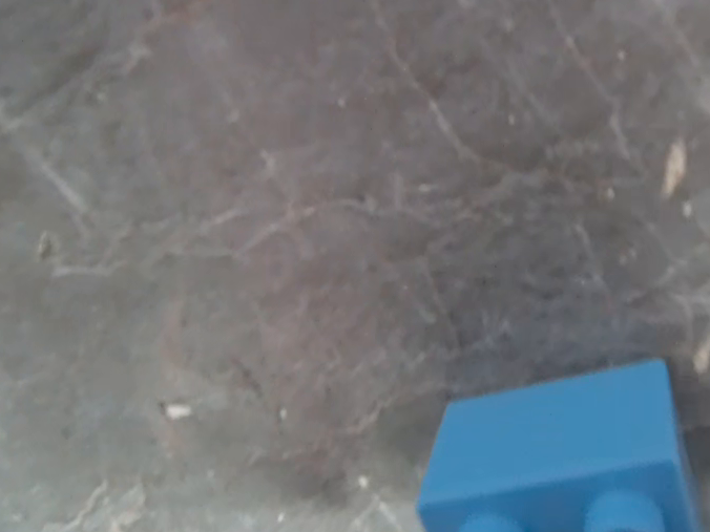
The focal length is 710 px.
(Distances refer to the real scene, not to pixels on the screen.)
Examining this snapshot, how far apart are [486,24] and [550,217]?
0.023 meters

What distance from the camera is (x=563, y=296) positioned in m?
0.089

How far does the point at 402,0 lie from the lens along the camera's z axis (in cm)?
8.1

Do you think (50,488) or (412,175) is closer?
(412,175)

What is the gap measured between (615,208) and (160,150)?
5.9cm

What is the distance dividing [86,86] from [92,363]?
39mm

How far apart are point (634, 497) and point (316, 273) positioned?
4.9 centimetres

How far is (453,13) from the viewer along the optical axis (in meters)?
0.080

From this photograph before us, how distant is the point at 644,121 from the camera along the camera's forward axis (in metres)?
0.077

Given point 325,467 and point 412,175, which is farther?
point 325,467

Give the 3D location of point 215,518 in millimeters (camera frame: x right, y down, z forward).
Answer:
(-20, 37, 124)

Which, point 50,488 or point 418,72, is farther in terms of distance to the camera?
point 50,488

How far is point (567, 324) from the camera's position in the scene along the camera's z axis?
9.1 cm

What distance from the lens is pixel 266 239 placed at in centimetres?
10.0

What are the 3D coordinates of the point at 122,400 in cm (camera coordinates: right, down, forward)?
(-3.2, 1.8, 11.9)

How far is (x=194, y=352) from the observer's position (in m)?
0.111

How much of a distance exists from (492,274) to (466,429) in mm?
19

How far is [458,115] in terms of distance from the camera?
0.085 metres

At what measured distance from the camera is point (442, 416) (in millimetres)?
103

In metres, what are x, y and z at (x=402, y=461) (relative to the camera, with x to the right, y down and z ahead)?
(0.008, 0.027, 0.108)
